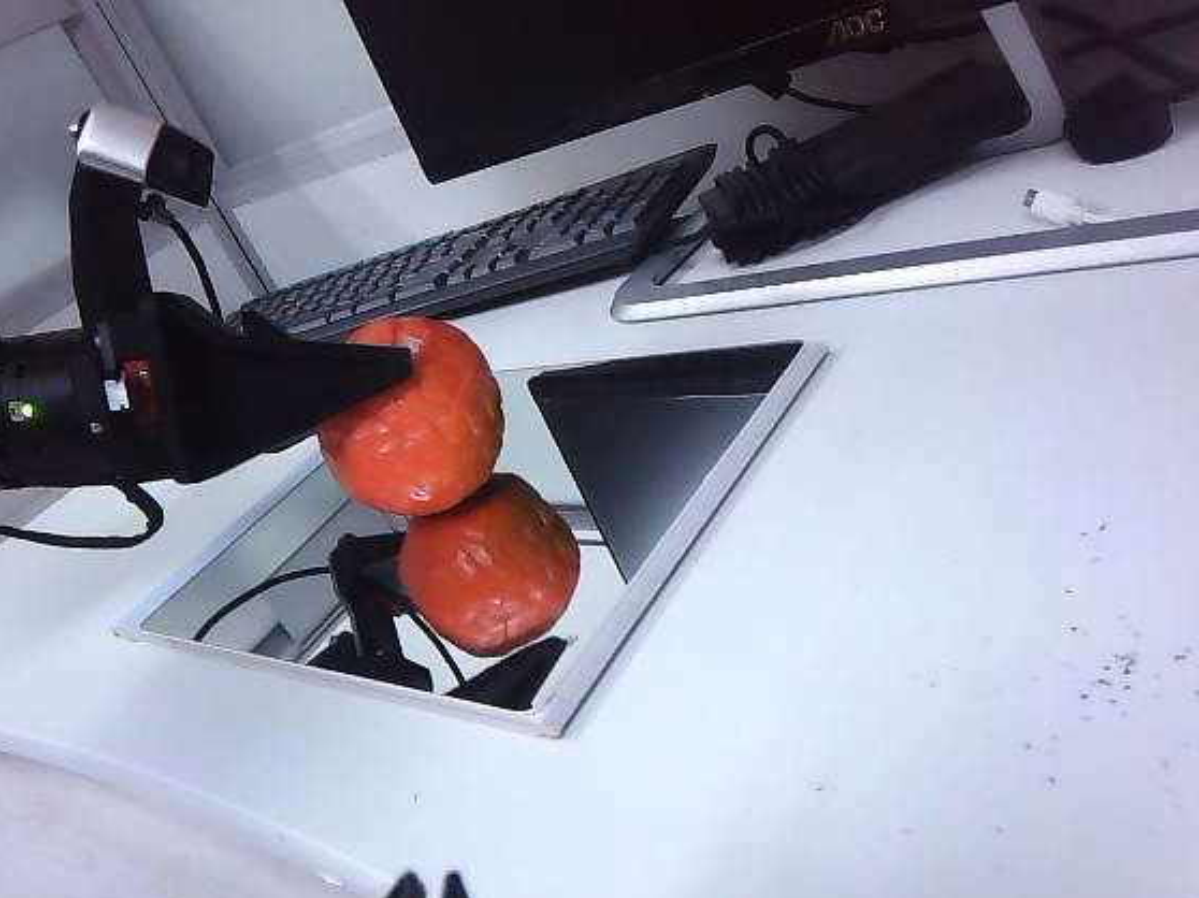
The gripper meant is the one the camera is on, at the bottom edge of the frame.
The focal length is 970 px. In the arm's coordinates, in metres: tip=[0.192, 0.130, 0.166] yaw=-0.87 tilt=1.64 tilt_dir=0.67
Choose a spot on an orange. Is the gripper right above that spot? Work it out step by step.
Orange: pixel (415, 415)
Where the gripper would land: below the image
Error right in the image ≈ -0.050 m
Error up in the image ≈ 0.254 m
Image right, in the arm's axes = (cos(yaw), sin(yaw)) = (cos(-0.87), sin(-0.87)) = (0.645, -0.764)
Image up, in the arm's axes = (-sin(yaw), cos(yaw)) = (0.764, 0.645)
Move = error right × image right + error up × image up = -0.050 × (0.645, -0.764) + 0.254 × (0.764, 0.645) = (0.162, 0.202) m
New position = tip + move = (0.192, 0.130) + (0.162, 0.202) = (0.354, 0.332) m
Distance to move = √(0.162² + 0.202²) = 0.259 m
Lined up (within 0.02 m)? 0.259 ≥ 0.02, so no
